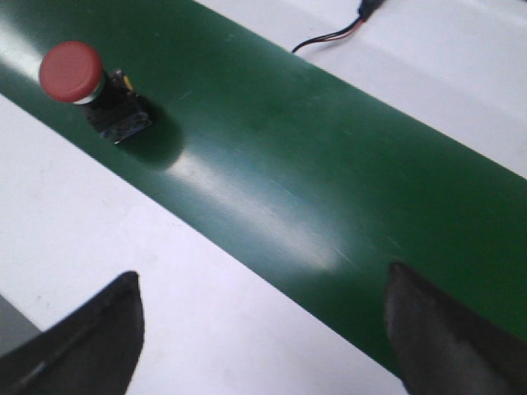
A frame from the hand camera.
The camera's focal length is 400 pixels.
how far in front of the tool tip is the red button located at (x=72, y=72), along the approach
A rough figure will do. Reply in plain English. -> In the pointing direction, the distance still to close between the jaws and the red button located at (x=72, y=72) is 115 millimetres.
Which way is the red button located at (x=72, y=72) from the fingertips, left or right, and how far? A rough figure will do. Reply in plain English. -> To be in line with the red button located at (x=72, y=72), the fingertips should slide 99 millimetres left.
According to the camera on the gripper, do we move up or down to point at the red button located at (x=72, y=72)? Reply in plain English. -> In image space, the end effector points at the red button located at (x=72, y=72) after moving up.
